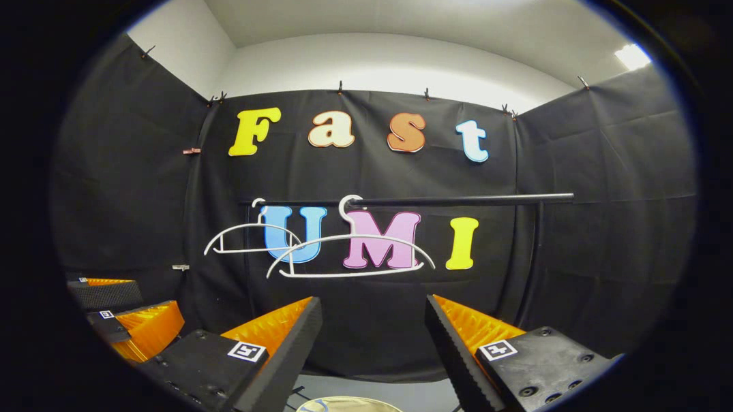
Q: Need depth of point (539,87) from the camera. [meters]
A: around 1.361 m
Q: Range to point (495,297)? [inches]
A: around 38.2 in
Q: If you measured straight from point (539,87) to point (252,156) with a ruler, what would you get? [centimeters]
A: around 258.6 cm
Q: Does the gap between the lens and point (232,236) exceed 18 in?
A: yep
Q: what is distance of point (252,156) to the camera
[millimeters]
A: around 994 mm
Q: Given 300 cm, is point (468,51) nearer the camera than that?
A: yep
